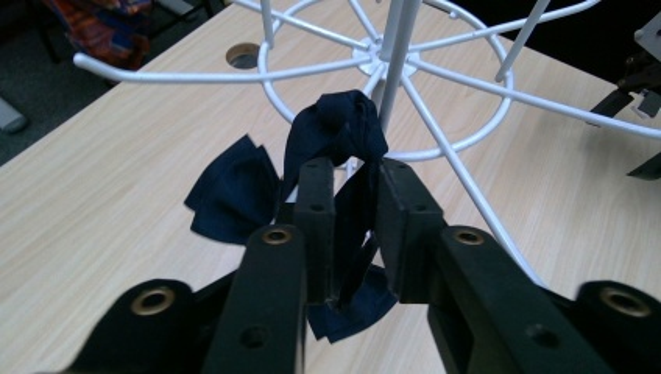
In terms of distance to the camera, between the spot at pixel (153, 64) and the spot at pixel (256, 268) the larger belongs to the spot at pixel (153, 64).
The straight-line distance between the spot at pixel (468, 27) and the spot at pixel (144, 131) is 45cm.
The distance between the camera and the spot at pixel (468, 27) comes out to 49cm.
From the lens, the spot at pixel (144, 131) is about 36cm away.
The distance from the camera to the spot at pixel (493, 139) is 39cm.
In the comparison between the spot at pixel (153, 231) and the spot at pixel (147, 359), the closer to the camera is the spot at pixel (147, 359).
